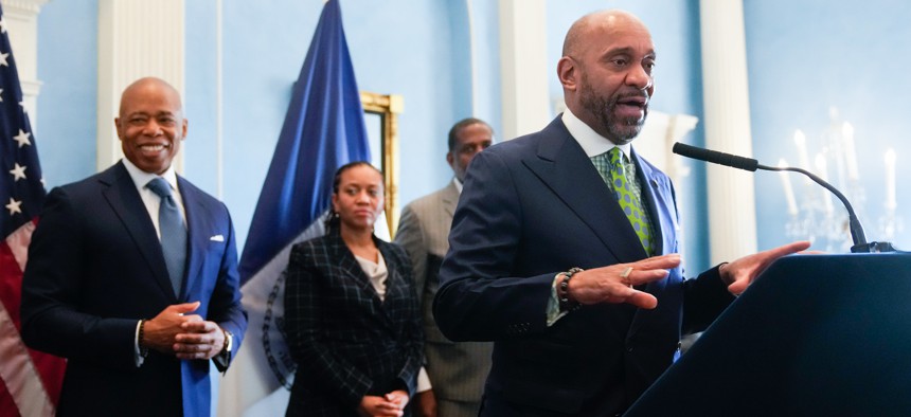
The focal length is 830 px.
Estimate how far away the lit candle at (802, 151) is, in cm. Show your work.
Edges: (798, 129), (804, 169)
True size ~ 23.1 cm
Size in pixels = sqrt((804 - 798)**2 + (169 - 129)**2) = 40 px
Depth = focal length * true size / size in pixels = 830 * 23.1 / 40 = 479.3 cm
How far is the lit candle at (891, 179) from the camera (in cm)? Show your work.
Edges: (890, 148), (890, 210)
True size ~ 36.6 cm
Size in pixels = 210 - 148 = 62 px
Depth = focal length * true size / size in pixels = 830 * 36.6 / 62 = 490.0 cm
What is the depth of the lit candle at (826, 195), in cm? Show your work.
Edges: (819, 153), (829, 215)
True size ~ 36.5 cm
Size in pixels = sqrt((829 - 819)**2 + (215 - 153)**2) = 63 px
Depth = focal length * true size / size in pixels = 830 * 36.5 / 63 = 480.9 cm
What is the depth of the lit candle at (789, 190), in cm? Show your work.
Edges: (781, 158), (794, 216)
True size ~ 37.0 cm
Size in pixels = sqrt((794 - 781)**2 + (216 - 158)**2) = 59 px
Depth = focal length * true size / size in pixels = 830 * 37.0 / 59 = 520.5 cm
